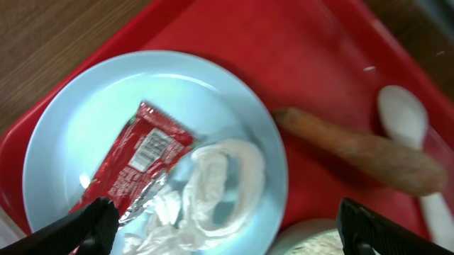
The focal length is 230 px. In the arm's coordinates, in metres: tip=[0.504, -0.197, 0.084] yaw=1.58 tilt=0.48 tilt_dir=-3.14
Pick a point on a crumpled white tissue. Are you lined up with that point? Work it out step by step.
Crumpled white tissue: pixel (212, 185)
Where the gripper would land: (225, 174)
Offset right in the image ~ -0.011 m
Offset up in the image ~ -0.009 m
Image right, in the arm's axes = (cos(yaw), sin(yaw)) = (cos(1.58), sin(1.58)) = (-0.009, 1.000)
Image up, in the arm's axes = (-sin(yaw), cos(yaw)) = (-1.000, -0.009)
Move = offset right * image right + offset up * image up = -0.011 * (-0.009, 1.000) + (-0.009) * (-1.000, -0.009) = (0.009, -0.011) m
New position = tip + move = (0.504, -0.197) + (0.009, -0.011) = (0.513, -0.208) m
Distance to move = sqrt(0.009**2 + (-0.011)**2) = 0.014 m
Lined up (within 0.02 m)? 0.014 < 0.02, so yes
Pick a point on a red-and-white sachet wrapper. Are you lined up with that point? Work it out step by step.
Red-and-white sachet wrapper: pixel (142, 159)
Where the gripper would land: (225, 174)
Offset right in the image ~ -0.062 m
Offset up in the image ~ 0.012 m
Image right, in the arm's axes = (cos(yaw), sin(yaw)) = (cos(1.58), sin(1.58)) = (-0.009, 1.000)
Image up, in the arm's axes = (-sin(yaw), cos(yaw)) = (-1.000, -0.009)
Move = offset right * image right + offset up * image up = -0.062 * (-0.009, 1.000) + 0.012 * (-1.000, -0.009) = (-0.011, -0.062) m
New position = tip + move = (0.504, -0.197) + (-0.011, -0.062) = (0.493, -0.259) m
Distance to move = sqrt((-0.011)**2 + (-0.062)**2) = 0.063 m
Lined up (within 0.02 m)? 0.063 >= 0.02, so no
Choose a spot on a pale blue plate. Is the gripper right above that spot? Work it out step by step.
Pale blue plate: pixel (106, 92)
Where the gripper would land: (225, 174)
Offset right in the image ~ -0.093 m
Offset up in the image ~ 0.063 m
Image right, in the arm's axes = (cos(yaw), sin(yaw)) = (cos(1.58), sin(1.58)) = (-0.009, 1.000)
Image up, in the arm's axes = (-sin(yaw), cos(yaw)) = (-1.000, -0.009)
Move = offset right * image right + offset up * image up = -0.093 * (-0.009, 1.000) + 0.063 * (-1.000, -0.009) = (-0.062, -0.094) m
New position = tip + move = (0.504, -0.197) + (-0.062, -0.094) = (0.442, -0.291) m
Distance to move = sqrt((-0.062)**2 + (-0.094)**2) = 0.113 m
Lined up (within 0.02 m)? 0.113 >= 0.02, so no
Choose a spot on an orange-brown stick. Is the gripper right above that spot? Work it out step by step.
Orange-brown stick: pixel (362, 148)
Where the gripper would land: (225, 174)
Offset right in the image ~ 0.095 m
Offset up in the image ~ 0.022 m
Image right, in the arm's axes = (cos(yaw), sin(yaw)) = (cos(1.58), sin(1.58)) = (-0.009, 1.000)
Image up, in the arm's axes = (-sin(yaw), cos(yaw)) = (-1.000, -0.009)
Move = offset right * image right + offset up * image up = 0.095 * (-0.009, 1.000) + 0.022 * (-1.000, -0.009) = (-0.023, 0.095) m
New position = tip + move = (0.504, -0.197) + (-0.023, 0.095) = (0.481, -0.102) m
Distance to move = sqrt((-0.023)**2 + 0.095**2) = 0.098 m
Lined up (within 0.02 m)? 0.098 >= 0.02, so no
